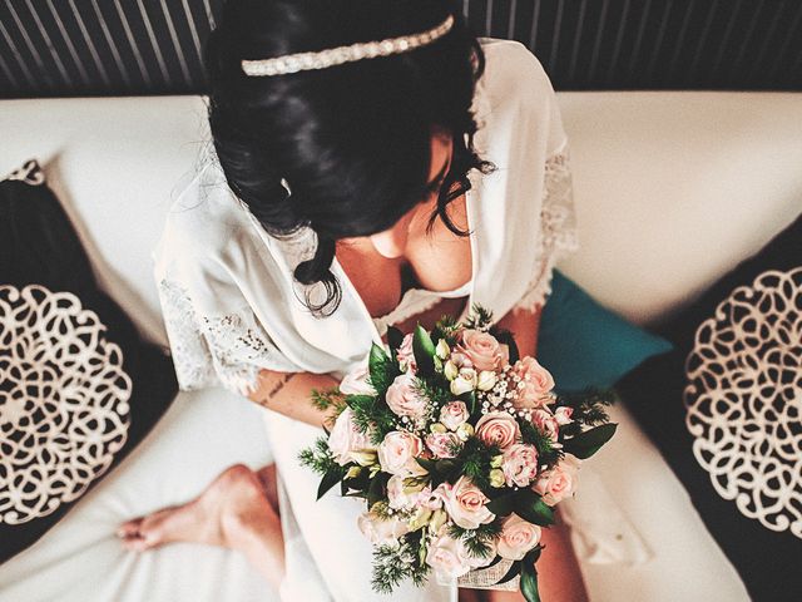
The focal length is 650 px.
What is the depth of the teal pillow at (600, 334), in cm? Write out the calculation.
Opposite edges: (552, 275), (670, 350)
Actual size ≈ 29.2 cm
Size in the image = √((670 − 552)² + (350 − 275)²) = 140 px
Depth = focal length × actual size / size in the image = 650 × 29.2 / 140 = 135.6 cm
